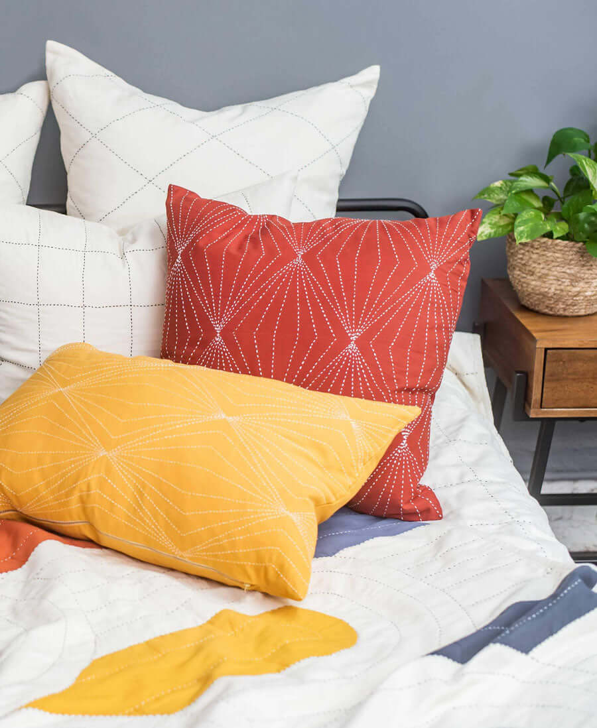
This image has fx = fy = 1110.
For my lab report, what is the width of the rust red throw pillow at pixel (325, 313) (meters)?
0.47 m
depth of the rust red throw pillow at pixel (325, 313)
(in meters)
1.66 m
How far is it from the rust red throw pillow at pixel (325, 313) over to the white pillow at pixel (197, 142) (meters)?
0.54 m
